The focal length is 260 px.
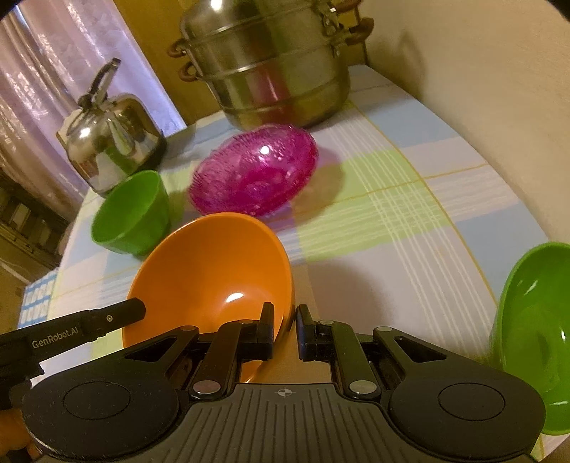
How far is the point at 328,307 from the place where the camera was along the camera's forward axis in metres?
0.257

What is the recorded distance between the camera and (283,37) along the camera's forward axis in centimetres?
29.4

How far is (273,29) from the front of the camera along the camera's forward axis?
0.281m

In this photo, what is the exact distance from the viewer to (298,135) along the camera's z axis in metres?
0.354

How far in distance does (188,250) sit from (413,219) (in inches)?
9.50

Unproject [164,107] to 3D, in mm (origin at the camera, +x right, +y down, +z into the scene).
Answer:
(-709, -813, 1314)

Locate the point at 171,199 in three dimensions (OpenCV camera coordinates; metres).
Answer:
(-0.208, -0.084, 0.457)

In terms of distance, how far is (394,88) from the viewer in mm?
453

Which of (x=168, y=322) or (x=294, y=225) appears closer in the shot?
(x=168, y=322)

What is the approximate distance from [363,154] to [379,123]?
0.301 ft

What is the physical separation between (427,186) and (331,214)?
133 millimetres

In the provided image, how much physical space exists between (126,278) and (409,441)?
443 mm

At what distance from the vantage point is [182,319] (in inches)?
7.93

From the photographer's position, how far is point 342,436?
1.60 inches

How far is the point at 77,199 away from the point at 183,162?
1.812 m

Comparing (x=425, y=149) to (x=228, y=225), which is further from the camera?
(x=425, y=149)

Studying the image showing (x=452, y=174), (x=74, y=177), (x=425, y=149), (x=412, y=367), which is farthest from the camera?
(x=74, y=177)

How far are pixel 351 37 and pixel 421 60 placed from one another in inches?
5.74

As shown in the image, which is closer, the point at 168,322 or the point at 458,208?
the point at 168,322

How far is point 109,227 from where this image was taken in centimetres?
39.1

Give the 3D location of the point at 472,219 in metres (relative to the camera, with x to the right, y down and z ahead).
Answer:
(0.221, -0.029, 0.254)

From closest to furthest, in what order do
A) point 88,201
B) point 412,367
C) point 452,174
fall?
1. point 412,367
2. point 452,174
3. point 88,201

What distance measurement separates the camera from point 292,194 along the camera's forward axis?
305 mm
